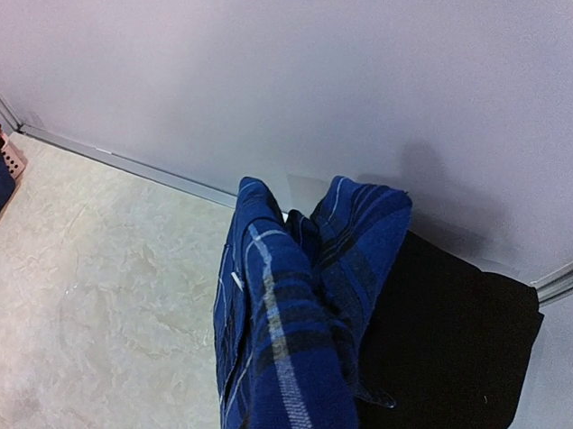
Q1. Quick sanity check: the point at (380,79) more than 14cm out from the camera?
A1. Yes

Q2. Quick check: how far is the point at (168,128) from the point at (136,267)?
A2. Estimated: 19.8cm.

Q3. Depth-wise, which is further back, the point at (475,203) or the point at (79,241)?
A3. The point at (79,241) is farther.

Q4. Determine the distance from the point at (380,79) to the point at (79,241).
A4. My estimate is 47.5cm.

Q5. In terms of distance to the camera, which is greater: the point at (503,116) or the point at (168,128)?
A5. The point at (168,128) lies farther out.

